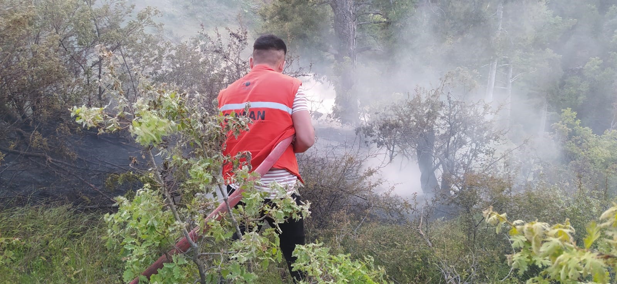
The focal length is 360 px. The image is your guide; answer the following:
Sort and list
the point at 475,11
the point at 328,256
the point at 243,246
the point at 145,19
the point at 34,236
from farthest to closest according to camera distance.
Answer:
the point at 475,11 → the point at 145,19 → the point at 34,236 → the point at 328,256 → the point at 243,246

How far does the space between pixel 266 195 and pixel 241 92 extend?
3.01ft

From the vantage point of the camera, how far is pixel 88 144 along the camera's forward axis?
4.91 m

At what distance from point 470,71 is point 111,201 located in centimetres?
1043

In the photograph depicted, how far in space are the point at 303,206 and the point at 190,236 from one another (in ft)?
1.83

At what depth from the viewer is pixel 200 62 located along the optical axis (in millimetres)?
6324

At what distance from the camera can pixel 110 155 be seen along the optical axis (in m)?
4.95

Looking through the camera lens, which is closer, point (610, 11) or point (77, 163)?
point (77, 163)

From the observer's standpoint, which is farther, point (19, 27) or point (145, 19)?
point (145, 19)

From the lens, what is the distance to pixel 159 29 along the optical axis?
6.70 meters

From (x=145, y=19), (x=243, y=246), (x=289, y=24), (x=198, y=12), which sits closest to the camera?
(x=243, y=246)

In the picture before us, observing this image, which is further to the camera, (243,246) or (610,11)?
(610,11)

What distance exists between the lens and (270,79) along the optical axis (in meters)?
2.32

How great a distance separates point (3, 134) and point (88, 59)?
5.81 ft

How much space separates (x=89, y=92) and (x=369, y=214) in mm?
4153

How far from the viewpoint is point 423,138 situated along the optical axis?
25.5ft

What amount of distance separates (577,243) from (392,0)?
8.31 metres

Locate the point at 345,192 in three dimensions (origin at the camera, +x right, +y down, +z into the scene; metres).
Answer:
(0.49, 0.65, 4.70)

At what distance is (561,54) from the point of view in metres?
14.5

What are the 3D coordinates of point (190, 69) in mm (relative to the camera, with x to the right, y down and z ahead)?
(-2041, -1252, 6227)

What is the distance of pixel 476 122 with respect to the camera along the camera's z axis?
7.58 m

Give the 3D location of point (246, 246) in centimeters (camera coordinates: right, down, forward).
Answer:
(-26, 45, 154)

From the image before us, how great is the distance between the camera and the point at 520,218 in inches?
162
